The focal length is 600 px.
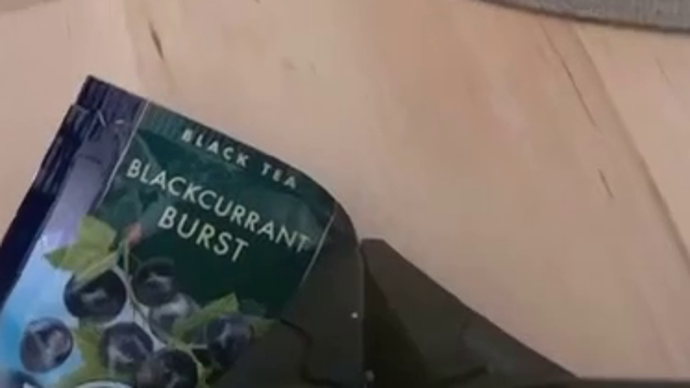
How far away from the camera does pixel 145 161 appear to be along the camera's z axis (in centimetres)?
10.6

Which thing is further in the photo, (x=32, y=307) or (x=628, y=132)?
(x=628, y=132)

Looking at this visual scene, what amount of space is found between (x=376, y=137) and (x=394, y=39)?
2.3 cm

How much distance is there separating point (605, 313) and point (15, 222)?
0.11m

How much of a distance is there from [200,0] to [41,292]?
7.0 centimetres

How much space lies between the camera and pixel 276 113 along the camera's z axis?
123 mm

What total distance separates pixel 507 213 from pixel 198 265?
5.9 centimetres

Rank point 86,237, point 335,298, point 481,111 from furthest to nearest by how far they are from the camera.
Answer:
point 481,111 > point 86,237 > point 335,298

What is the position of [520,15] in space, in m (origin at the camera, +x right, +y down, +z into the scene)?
(0.037, -0.038, 0.129)

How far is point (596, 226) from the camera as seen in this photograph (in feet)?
0.38

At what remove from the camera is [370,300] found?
8.6 cm

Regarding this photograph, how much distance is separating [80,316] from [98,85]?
0.137 feet

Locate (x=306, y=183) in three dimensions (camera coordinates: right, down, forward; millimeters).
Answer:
(-7, -2, 109)

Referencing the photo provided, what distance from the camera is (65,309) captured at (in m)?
0.10

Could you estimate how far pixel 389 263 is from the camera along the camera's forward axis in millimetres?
96

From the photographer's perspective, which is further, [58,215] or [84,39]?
[84,39]

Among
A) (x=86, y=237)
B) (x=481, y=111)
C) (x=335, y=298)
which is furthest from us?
(x=481, y=111)

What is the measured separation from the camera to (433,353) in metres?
0.07

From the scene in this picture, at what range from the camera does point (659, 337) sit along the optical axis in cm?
11.1

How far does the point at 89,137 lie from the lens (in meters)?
0.11

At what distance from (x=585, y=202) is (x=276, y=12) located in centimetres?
7.4

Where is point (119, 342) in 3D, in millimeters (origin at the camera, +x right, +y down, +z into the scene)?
(-38, 25, 101)
